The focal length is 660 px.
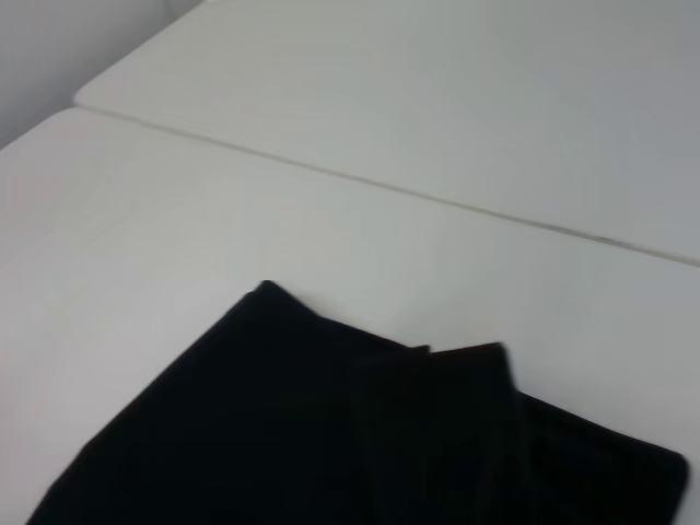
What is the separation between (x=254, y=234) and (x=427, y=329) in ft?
0.514

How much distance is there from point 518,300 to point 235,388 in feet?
0.504

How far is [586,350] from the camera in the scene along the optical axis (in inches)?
12.44

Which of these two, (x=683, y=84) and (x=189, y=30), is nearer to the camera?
(x=683, y=84)

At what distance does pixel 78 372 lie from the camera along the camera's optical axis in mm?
398

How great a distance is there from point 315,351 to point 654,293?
172 mm

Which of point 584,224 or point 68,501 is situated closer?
point 68,501

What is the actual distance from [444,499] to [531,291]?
0.423 ft

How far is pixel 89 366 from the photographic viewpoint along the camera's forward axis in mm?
399

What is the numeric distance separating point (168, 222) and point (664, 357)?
0.342 m

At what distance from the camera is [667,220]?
0.361 metres

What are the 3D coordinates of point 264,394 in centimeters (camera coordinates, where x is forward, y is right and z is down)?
(33.1, -4.6, 6.5)

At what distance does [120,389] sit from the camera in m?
0.378

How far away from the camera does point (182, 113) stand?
2.014 ft

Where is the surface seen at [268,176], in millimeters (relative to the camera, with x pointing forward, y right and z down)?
(498, -66, -66)

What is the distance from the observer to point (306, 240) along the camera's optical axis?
0.432 m

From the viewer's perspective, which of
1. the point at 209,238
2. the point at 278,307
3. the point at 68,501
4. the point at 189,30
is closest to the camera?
the point at 68,501

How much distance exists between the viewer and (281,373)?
33.8 cm

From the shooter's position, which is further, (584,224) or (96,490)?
(584,224)

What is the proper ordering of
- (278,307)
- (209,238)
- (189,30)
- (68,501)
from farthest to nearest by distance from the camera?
(189,30), (209,238), (278,307), (68,501)

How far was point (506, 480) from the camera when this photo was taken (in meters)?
0.269

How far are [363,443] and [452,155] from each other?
23.2cm

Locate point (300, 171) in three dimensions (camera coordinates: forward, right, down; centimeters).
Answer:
(49.3, -4.2, -7.0)
